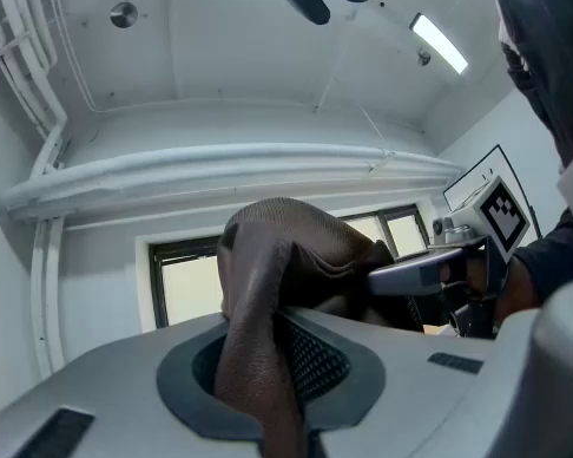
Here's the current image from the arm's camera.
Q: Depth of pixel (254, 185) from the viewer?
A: Maybe 4.2 ft.
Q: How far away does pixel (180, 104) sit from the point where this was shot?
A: Roughly 4.4 ft.
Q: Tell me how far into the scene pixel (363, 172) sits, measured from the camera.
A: The camera is 4.8 ft from pixel (363, 172).
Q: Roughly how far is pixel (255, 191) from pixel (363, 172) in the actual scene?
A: The distance is about 3.1 ft.
